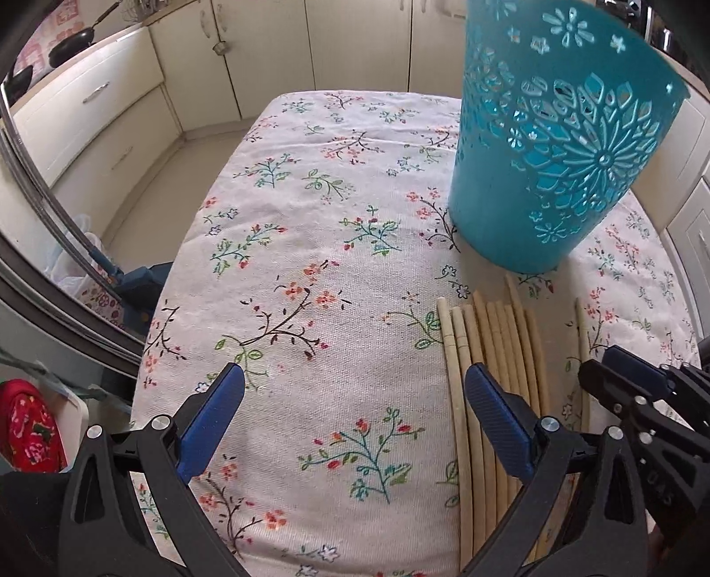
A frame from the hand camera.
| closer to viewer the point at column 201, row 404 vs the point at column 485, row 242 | the point at column 201, row 404 |
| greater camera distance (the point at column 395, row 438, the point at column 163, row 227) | the point at column 163, row 227 |
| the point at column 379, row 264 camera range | 15.9 cm |
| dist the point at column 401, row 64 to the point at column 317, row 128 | 85.9 cm |
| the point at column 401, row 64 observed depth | 74.2 cm |
